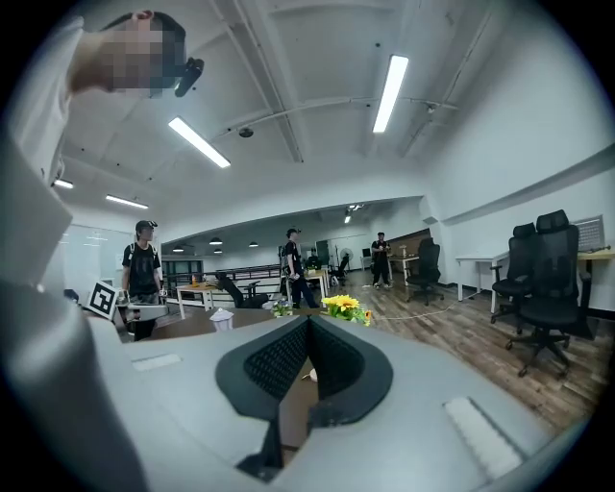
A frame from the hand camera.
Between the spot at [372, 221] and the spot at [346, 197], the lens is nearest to the spot at [346, 197].
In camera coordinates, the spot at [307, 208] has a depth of three hundred five centimetres.
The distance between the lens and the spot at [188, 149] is two hundred twenty centimetres.
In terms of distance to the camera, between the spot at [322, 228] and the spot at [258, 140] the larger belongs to the spot at [322, 228].
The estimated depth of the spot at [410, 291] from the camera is two hundred eighty centimetres.
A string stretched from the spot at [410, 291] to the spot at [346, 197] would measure two hundred fifty-seven centimetres.
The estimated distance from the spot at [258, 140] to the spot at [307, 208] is one hundred seventy-five centimetres.
